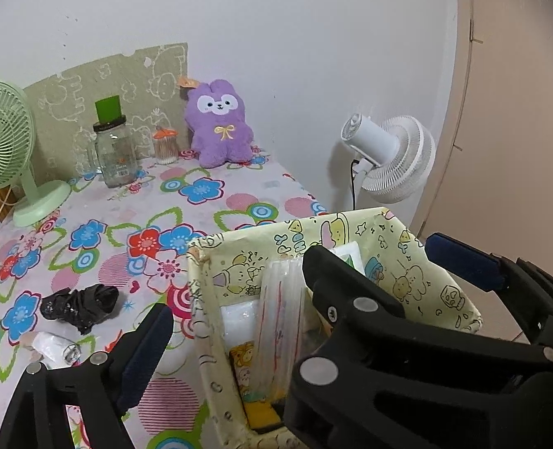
**Compute the depth of pixel <269, 407> in camera coordinates.**
148mm

**Quick one: depth of pixel <283, 377>?**
156mm

**Report the depth value at pixel <160, 216>.**
377mm

